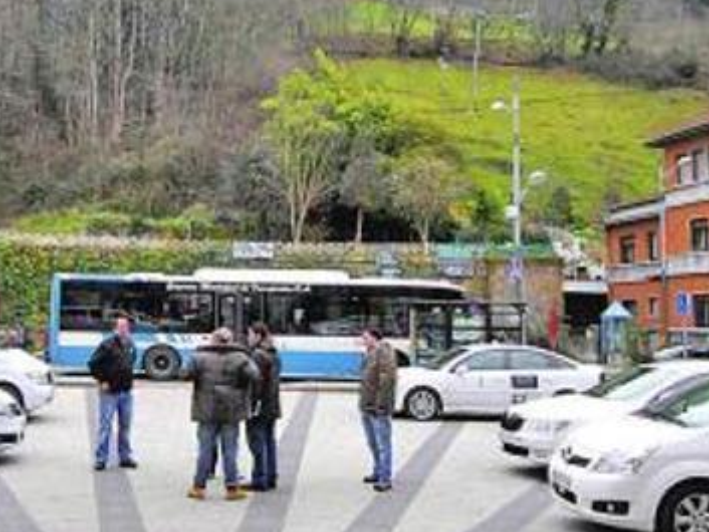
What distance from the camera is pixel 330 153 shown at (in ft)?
168

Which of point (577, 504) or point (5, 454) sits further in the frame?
point (5, 454)

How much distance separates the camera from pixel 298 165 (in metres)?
50.5

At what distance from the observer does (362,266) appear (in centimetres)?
4211

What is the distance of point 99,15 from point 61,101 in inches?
231

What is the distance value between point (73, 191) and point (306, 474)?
4747cm

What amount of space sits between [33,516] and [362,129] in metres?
43.8

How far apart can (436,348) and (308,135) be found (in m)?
24.0

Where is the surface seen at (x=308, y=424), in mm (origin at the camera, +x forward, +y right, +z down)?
(18364, -802, 2654)

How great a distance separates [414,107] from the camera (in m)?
71.6

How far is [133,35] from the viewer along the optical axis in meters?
65.7

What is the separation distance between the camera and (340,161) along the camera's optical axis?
169 feet

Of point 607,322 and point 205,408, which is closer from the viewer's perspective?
point 205,408

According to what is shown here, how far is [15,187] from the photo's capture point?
61618mm

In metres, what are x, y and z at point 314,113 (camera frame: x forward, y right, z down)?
(51.06, -1.93, -7.17)

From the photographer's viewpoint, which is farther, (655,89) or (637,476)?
(655,89)

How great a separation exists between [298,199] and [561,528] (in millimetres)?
40609

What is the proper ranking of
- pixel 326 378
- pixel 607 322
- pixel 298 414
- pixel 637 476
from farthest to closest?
pixel 607 322 > pixel 326 378 > pixel 298 414 > pixel 637 476

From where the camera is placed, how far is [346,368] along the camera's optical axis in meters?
28.2

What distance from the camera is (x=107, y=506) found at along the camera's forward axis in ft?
34.6

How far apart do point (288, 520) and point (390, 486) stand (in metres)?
2.23

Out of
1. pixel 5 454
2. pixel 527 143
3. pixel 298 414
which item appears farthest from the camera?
pixel 527 143

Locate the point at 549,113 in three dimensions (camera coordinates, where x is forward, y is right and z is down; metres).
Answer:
(77.61, 13.24, -10.61)
